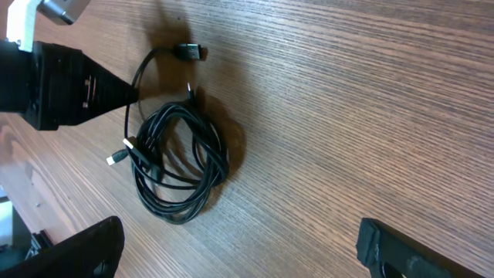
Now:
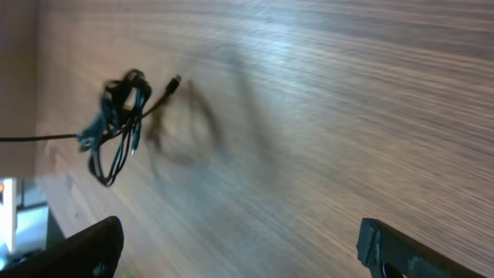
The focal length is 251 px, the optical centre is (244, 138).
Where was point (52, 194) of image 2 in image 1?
[12, 186]
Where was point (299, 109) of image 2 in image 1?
[264, 79]
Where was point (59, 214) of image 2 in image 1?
[20, 206]
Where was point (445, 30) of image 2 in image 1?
out of view
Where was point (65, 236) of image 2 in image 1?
[32, 230]
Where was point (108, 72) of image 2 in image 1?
hidden
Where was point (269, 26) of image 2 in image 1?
out of view
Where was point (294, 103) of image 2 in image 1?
[259, 74]
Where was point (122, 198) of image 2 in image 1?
[87, 183]
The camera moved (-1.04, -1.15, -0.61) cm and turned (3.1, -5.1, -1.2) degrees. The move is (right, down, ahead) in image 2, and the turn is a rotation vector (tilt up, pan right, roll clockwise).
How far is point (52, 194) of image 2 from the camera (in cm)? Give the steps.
Match in image 1: (12, 186)
Lens distortion: small
Corrected for the turn = (12, 186) rotated by (-3.1, 5.1, 1.2) degrees = (47, 192)
Disparity in x = 47 - 52 = -5 px, too small to triangulate
Depth by eye ~ 67.5 cm
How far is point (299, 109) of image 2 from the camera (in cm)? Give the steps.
Match in image 1: (264, 79)
Lens distortion: small
Corrected for the turn = (264, 79) rotated by (-3.1, 5.1, 1.2) degrees = (287, 93)
Disparity in y = 93 - 109 = -16 px
Pixels from centre = 93 - 138 = -45 px
Depth = (focal length * move down - pixels from centre * move ahead) / disparity = (251 * (-1.15) - (-45) * (-0.61)) / (-16) = (-288.65 - 27.45) / (-16) = -316.1 / (-16) = 19.8 cm
